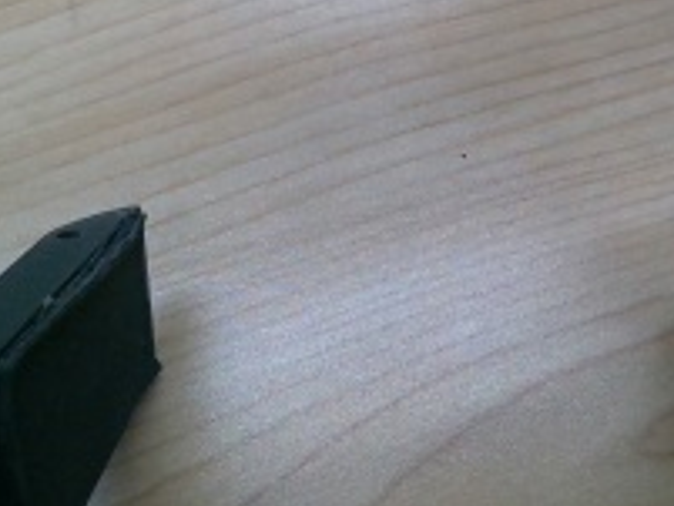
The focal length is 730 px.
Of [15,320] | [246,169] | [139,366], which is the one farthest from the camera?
[246,169]

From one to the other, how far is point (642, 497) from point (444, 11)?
87 millimetres

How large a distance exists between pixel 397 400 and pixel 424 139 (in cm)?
4.3

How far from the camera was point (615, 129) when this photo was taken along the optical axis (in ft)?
0.389

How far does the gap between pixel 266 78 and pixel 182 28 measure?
0.77 inches

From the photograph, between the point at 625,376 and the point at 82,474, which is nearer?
the point at 82,474

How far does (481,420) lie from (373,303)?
0.073ft

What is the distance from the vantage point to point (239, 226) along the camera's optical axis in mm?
114

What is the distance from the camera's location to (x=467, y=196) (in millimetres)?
114

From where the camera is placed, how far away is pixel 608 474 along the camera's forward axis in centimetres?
9.6

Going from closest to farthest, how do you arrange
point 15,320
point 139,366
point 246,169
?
point 15,320 → point 139,366 → point 246,169

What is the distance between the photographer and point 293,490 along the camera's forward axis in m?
0.097

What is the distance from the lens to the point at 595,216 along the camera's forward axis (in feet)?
0.367

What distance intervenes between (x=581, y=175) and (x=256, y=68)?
58mm

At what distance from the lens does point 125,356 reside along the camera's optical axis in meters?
0.085

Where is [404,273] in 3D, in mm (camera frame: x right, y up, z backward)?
(10, -3, -109)

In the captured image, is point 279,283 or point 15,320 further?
point 279,283

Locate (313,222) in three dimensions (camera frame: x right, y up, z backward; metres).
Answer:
(-0.004, 0.005, -0.113)

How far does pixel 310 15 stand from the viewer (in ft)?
0.431

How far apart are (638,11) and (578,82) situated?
21 millimetres

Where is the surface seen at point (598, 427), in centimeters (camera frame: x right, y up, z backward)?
(3.6, -2.4, -9.8)

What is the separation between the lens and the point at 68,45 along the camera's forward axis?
0.130 m
